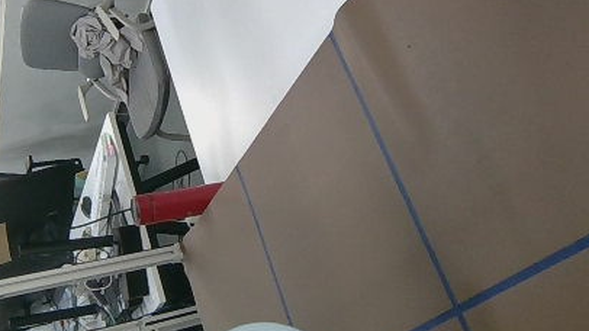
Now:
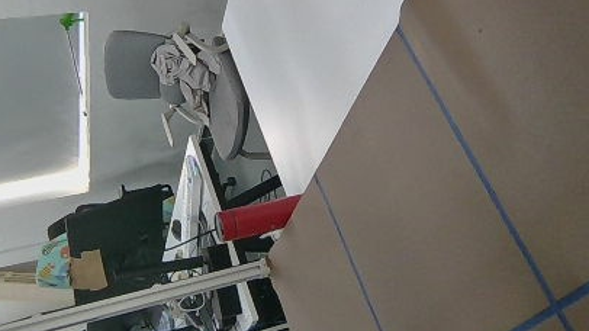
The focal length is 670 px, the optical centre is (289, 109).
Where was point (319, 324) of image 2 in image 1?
[229, 311]
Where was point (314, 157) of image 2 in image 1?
[236, 148]
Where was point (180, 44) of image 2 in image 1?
[103, 17]
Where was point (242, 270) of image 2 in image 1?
[155, 255]
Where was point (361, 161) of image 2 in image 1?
[284, 158]
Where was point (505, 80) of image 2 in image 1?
[428, 96]
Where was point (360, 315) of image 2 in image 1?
[271, 305]
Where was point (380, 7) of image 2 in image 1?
[314, 9]
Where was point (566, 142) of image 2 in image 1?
[479, 160]
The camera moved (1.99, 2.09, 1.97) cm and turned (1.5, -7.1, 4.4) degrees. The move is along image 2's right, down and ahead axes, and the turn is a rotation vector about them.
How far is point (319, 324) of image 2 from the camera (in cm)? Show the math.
Match in image 1: (229, 311)
Lens distortion: small
Corrected for the turn = (229, 311) rotated by (-1.5, 7.1, -4.4) degrees = (328, 331)
Shift in x = 328 − 319 = 9 px, too small to triangulate
Depth by eye ≈ 130.3 cm
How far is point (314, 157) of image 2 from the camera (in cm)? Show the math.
Match in image 1: (236, 148)
Lens distortion: small
Corrected for the turn = (236, 148) rotated by (-1.5, 7.1, -4.4) degrees = (323, 166)
Shift in x = 323 − 314 = 9 px, too small to triangulate
Depth by eye ≈ 144.8 cm
